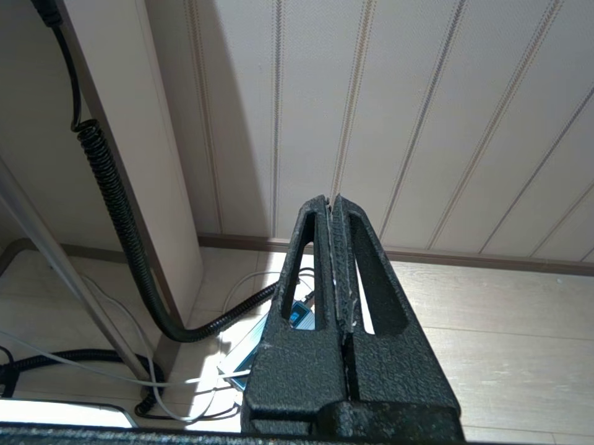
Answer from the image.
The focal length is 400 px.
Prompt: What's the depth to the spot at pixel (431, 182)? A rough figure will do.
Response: Somewhere near 27 in.

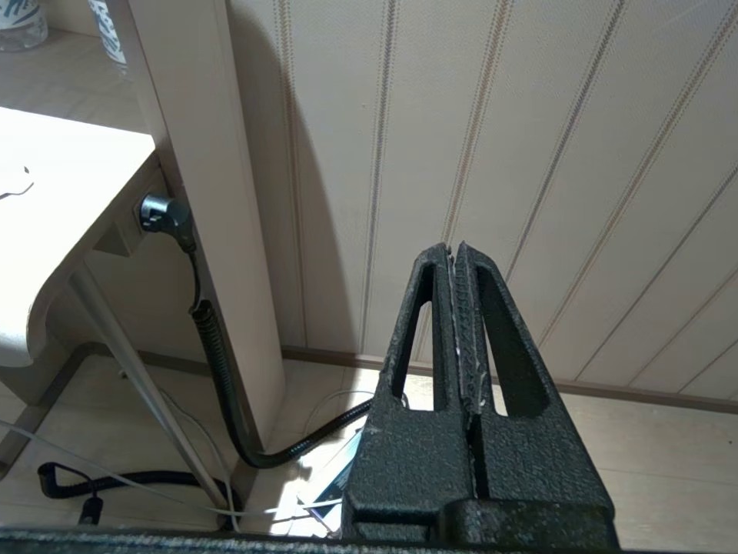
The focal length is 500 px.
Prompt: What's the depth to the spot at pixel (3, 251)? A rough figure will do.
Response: Somewhere near 14 in.

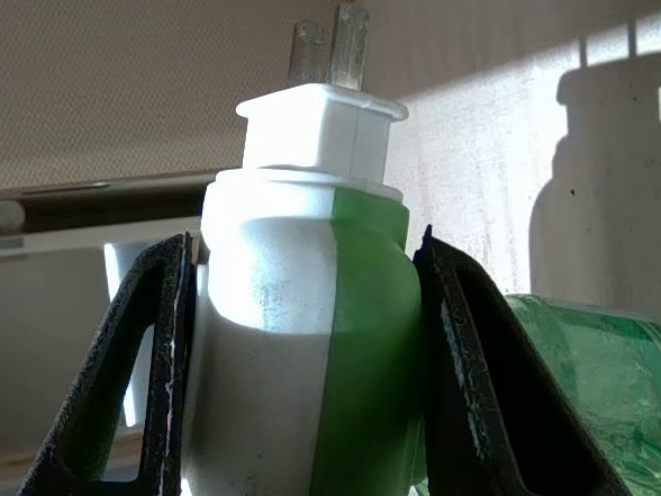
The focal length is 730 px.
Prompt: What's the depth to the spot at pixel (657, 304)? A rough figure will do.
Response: Somewhere near 6 in.

